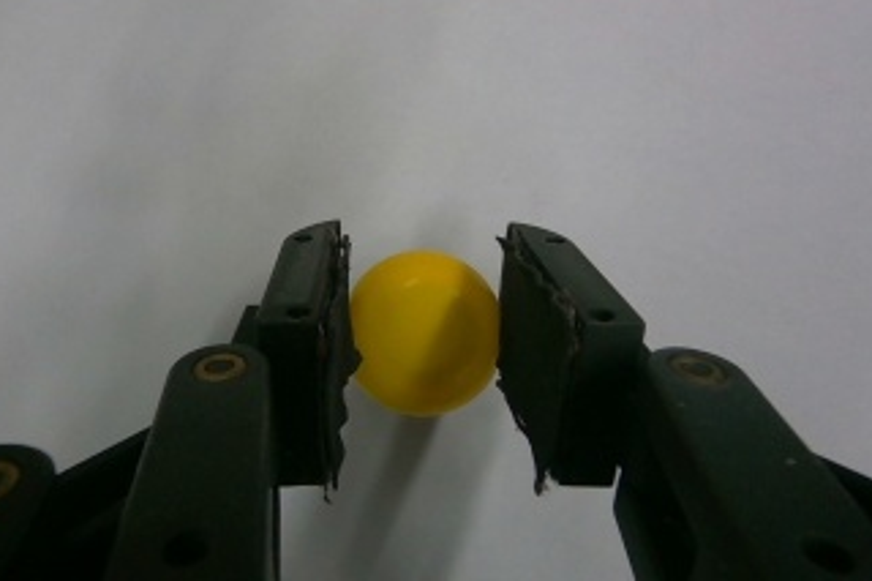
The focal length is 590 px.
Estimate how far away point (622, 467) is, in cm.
7.4
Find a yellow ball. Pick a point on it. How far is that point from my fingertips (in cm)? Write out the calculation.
Where the fingertips would meet: pixel (418, 293), depth ≈ 11.4 cm
Yellow ball: pixel (423, 334), depth ≈ 9.0 cm
Ahead = object depth - fingertip depth = 9.0 - 11.4 = -2.4 cm
Right of the fingertips ≈ -0.1 cm
Down from the fingertips ≈ 0.5 cm
Total distance = sqrt(ahead^2 + right^2 + down^2) = sqrt((-2.4)^2 + (-0.1)^2 + 0.5^2) = 2.5 cm
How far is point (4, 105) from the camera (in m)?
0.144
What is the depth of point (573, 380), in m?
0.072
